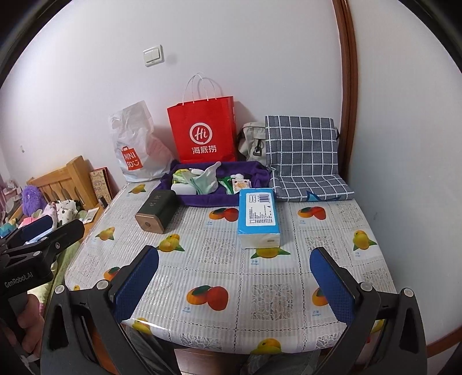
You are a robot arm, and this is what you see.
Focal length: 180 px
Which has the narrower real-world width, the blue tissue pack or the grey checked cushion @ 300,145? -> blue tissue pack
Toward which side of the frame must the grey checked cushion @ 300,145 be moved to get to the purple fabric tray @ 219,198? Say left or right. -> left
Regarding the picture, is the grey checked cushion @ 300,145 down or up from the blue tissue pack? -> up
If someone dragged the grey checked cushion @ 300,145 to the blue tissue pack, would that drag bring the object closer to the camera or farther from it? -> closer
The barcode @ 263,198 needs to end up where the blue tissue pack @ 259,231 is; how far left/right, up/down and forward/back should it go by the camera's axes? Use centimetres. -> left: 2.2, then down: 6.7, then back: 8.0
